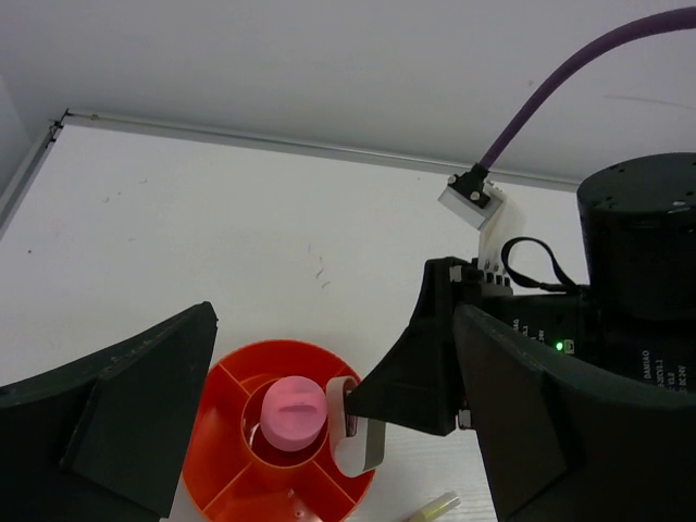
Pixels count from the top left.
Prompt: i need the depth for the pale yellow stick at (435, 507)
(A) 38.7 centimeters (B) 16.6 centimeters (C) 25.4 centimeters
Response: (A)

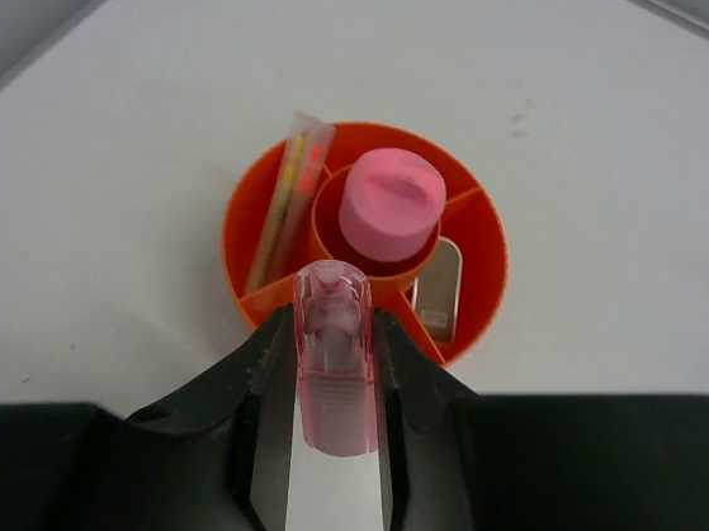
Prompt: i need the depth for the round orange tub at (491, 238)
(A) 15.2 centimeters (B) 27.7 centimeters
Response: (B)

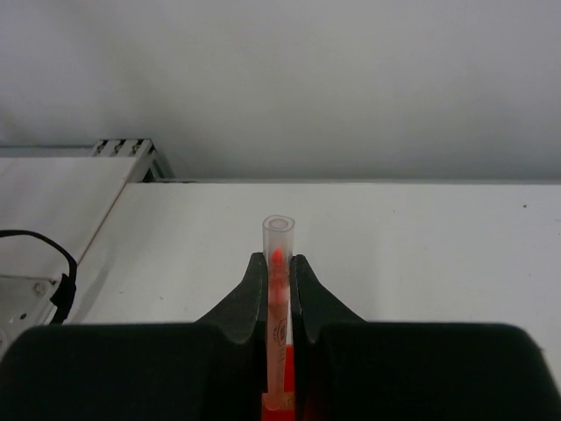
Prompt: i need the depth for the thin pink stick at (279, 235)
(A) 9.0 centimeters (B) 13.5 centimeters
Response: (B)

